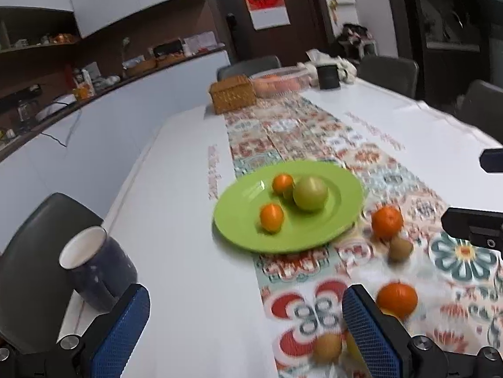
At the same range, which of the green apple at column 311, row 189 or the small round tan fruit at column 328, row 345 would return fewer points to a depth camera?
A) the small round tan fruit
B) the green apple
A)
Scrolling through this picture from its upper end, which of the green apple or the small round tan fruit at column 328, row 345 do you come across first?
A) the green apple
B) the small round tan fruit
A)
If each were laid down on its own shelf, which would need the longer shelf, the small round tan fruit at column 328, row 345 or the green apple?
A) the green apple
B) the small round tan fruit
A)
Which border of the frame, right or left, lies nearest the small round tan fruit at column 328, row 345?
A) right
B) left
A)
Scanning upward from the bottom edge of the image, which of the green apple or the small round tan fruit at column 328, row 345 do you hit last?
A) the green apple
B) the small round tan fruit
A)
